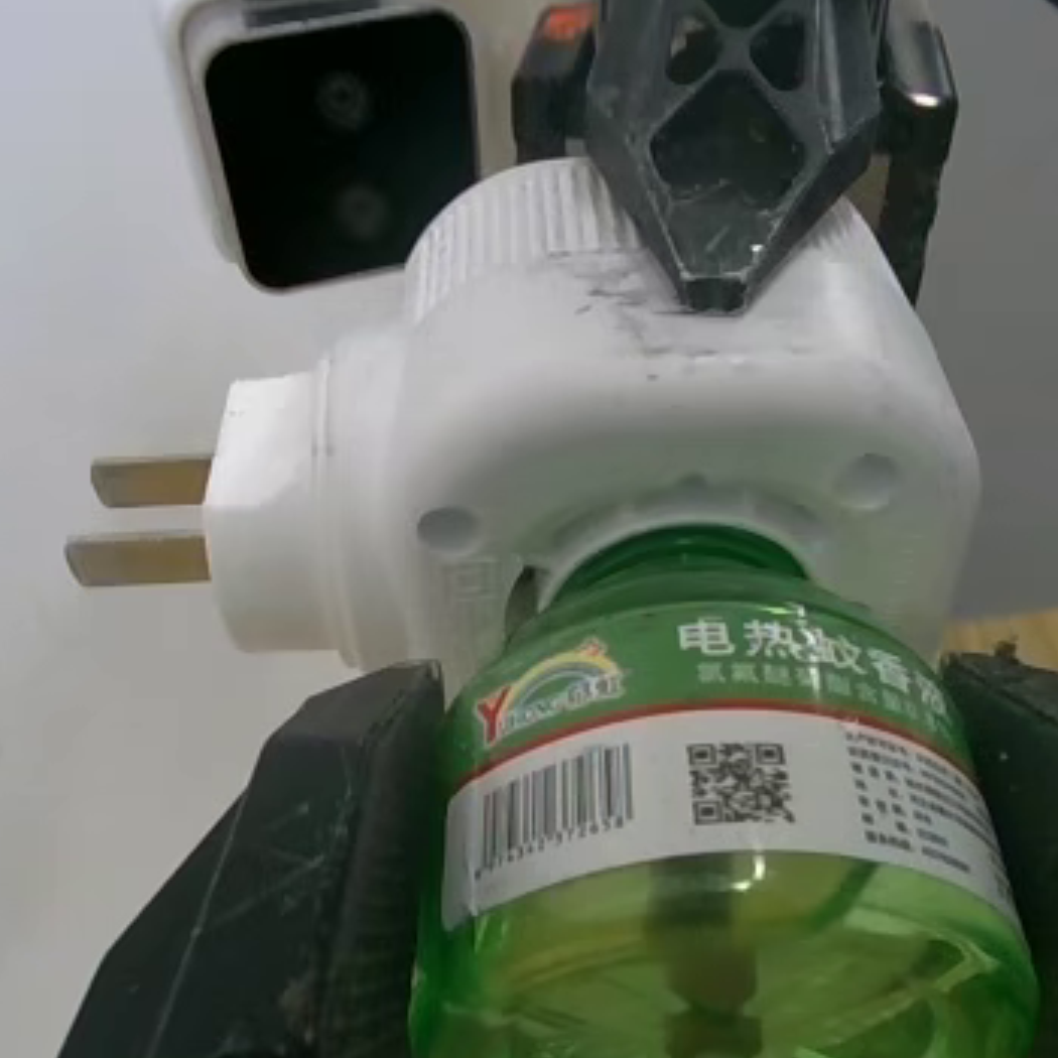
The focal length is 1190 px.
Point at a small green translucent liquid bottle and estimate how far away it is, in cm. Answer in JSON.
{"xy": [723, 935], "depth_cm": 6.7}
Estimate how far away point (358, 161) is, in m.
0.170
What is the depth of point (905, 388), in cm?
9.5
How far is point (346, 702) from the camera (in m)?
0.082
